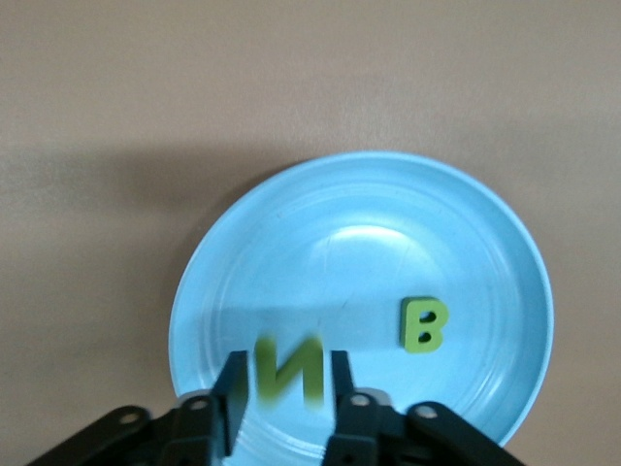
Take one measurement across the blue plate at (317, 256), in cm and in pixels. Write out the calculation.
Actual size ≈ 18.8 cm
Edge pixels: (171, 327), (549, 284)
Size in pixels = √((549 − 171)² + (327 − 284)²) = 380 px
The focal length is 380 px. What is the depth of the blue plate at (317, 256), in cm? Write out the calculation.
Distance = focal length × actual size / size in pixels = 380 × 18.8 / 380 = 18.8 cm
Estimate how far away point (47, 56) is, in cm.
17.5
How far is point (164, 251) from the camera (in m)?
0.20
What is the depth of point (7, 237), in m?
0.19
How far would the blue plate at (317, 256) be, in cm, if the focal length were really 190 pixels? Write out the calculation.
Distance = focal length × actual size / size in pixels = 190 × 18.8 / 380 = 9.4 cm
